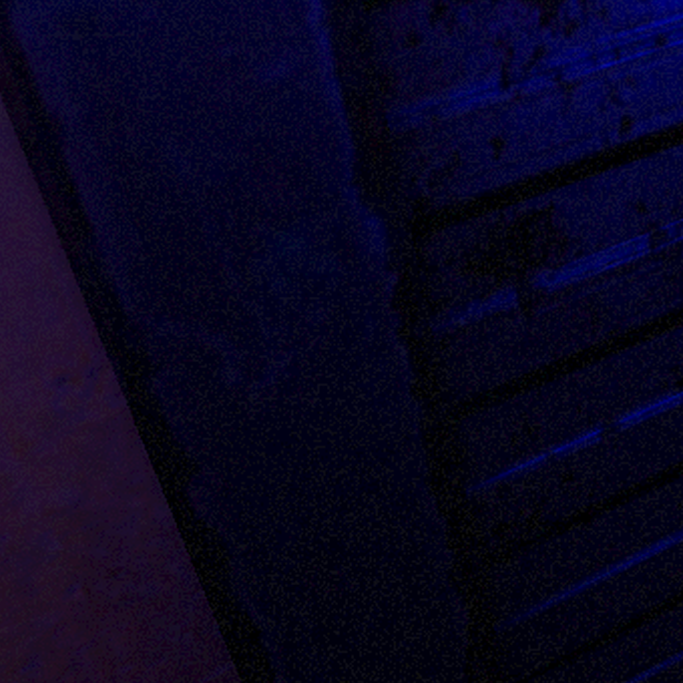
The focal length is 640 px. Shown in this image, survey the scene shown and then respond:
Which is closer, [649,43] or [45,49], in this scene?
[45,49]

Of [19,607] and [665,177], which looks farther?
[19,607]

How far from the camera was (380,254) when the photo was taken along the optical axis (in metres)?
0.83

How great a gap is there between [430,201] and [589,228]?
329mm

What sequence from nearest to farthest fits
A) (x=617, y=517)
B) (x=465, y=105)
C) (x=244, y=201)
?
(x=244, y=201) < (x=465, y=105) < (x=617, y=517)

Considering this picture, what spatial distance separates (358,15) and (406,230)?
10.4 inches

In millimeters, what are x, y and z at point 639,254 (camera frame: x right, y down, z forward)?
(556, -169, 1256)

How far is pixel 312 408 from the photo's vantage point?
86 centimetres

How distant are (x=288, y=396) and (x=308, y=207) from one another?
0.81 feet

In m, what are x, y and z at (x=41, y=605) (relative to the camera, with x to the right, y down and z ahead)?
(-0.78, 0.68, 1.63)

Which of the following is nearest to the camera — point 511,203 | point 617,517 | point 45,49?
point 45,49

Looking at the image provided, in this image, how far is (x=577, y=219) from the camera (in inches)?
46.6

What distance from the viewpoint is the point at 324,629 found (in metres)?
0.98

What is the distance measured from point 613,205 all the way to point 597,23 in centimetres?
31

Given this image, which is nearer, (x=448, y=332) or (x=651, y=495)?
(x=448, y=332)

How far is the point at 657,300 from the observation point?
1.31 metres

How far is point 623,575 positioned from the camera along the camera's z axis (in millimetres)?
1517

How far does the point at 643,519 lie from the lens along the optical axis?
1.48m

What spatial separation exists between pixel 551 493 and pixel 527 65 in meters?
0.83

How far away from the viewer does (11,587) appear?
158cm

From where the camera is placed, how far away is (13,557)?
156 cm

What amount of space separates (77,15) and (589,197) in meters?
0.90

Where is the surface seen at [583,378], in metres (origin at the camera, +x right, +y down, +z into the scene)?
(0.47, 0.07, 1.30)
